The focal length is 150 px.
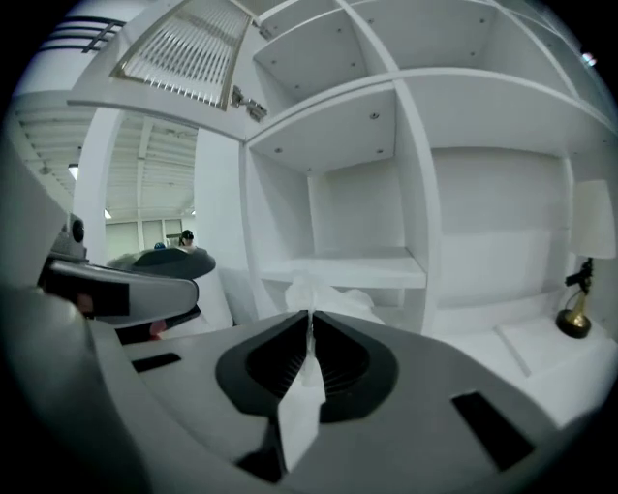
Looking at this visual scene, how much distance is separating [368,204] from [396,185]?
0.334 ft

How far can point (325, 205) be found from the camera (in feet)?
1.600

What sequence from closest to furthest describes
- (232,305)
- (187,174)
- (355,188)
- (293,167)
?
(293,167) < (355,188) < (232,305) < (187,174)

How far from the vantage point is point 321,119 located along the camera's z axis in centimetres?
18.1

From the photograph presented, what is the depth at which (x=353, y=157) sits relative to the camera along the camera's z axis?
31.5 centimetres

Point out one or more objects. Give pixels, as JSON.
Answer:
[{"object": "pack", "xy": [333, 298]}]

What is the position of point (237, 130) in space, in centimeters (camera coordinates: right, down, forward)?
(-12.8, -20.7, 20.3)

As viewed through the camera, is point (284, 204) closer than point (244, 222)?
No

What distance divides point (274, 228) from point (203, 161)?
128.8 centimetres

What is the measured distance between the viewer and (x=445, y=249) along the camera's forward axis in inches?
13.15

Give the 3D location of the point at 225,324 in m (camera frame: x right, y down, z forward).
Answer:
(-0.362, 0.339, 0.545)

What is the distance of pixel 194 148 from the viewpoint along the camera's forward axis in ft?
5.823

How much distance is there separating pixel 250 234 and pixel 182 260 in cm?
40.8

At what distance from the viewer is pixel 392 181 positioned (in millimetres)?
371

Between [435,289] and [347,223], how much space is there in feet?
1.107

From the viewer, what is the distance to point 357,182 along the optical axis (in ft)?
1.385

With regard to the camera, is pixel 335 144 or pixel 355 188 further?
pixel 355 188

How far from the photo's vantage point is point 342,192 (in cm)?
45.3
